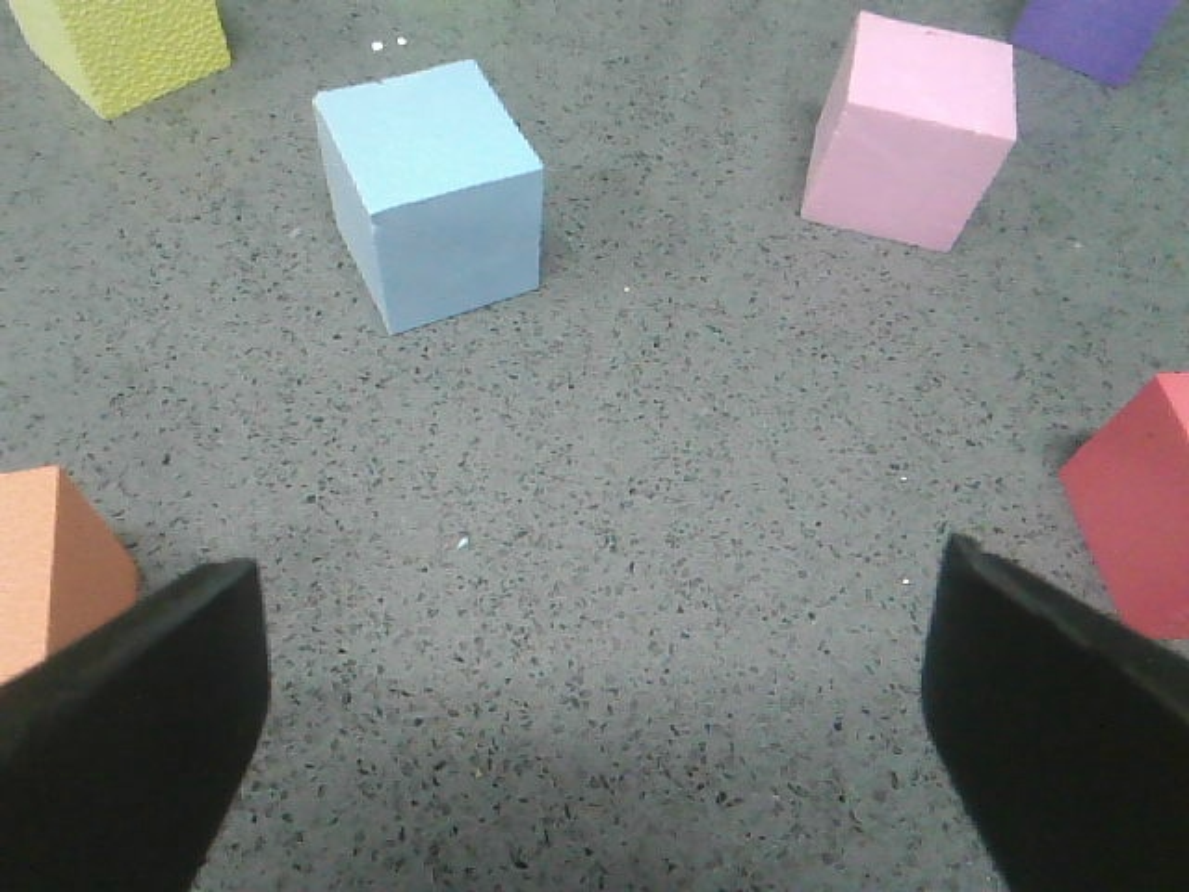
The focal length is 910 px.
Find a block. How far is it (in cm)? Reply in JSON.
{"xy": [435, 177], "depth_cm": 29.0}
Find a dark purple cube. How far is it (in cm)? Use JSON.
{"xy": [1100, 38], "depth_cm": 44.1}
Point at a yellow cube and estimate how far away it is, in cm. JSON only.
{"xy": [121, 54], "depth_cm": 36.3}
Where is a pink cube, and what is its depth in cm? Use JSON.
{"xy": [1124, 482], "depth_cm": 28.7}
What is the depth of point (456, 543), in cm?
28.6
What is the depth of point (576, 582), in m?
0.28
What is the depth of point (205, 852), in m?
0.09
